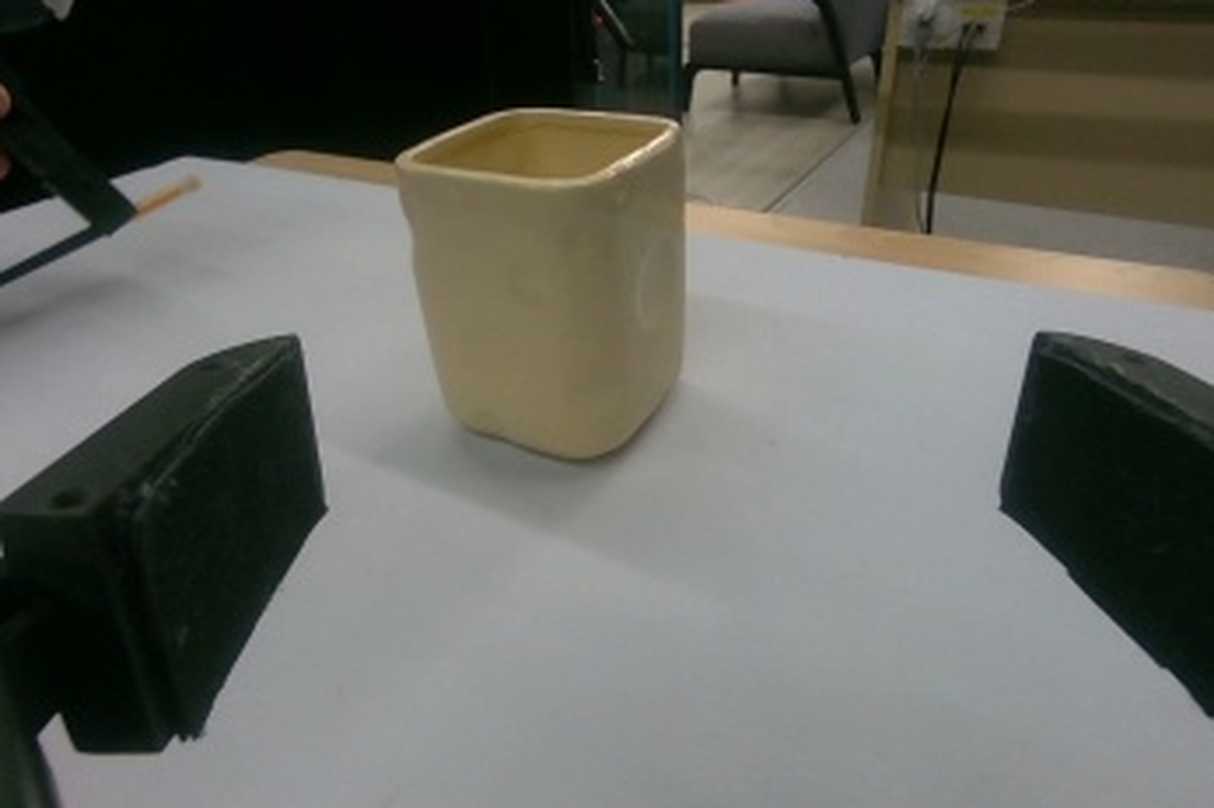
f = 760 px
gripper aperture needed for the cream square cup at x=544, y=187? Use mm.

98

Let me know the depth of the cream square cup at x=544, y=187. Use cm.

22.8

